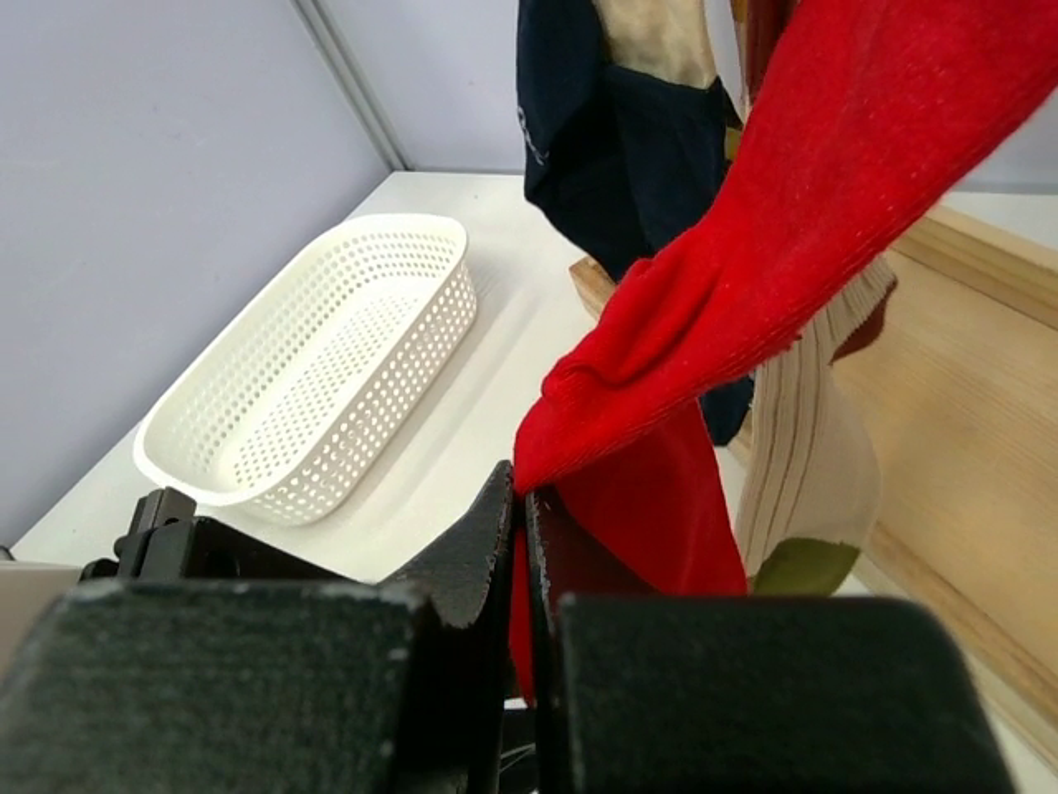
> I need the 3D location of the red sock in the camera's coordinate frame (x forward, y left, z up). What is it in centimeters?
(9.2, -5.1, 4.3)
